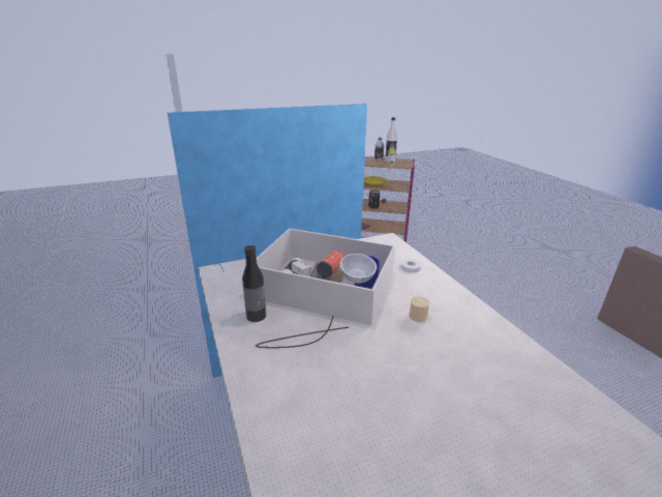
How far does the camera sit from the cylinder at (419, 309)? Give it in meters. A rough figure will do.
1.1 m
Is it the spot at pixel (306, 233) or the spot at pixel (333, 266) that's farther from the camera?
the spot at pixel (306, 233)
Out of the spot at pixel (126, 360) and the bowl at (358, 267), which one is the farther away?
the spot at pixel (126, 360)
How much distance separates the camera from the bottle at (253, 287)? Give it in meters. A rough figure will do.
1.1 m
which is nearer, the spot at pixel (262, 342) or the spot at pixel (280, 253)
the spot at pixel (262, 342)
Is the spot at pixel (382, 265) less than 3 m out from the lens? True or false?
true
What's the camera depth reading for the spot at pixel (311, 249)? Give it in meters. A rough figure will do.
1.5 m
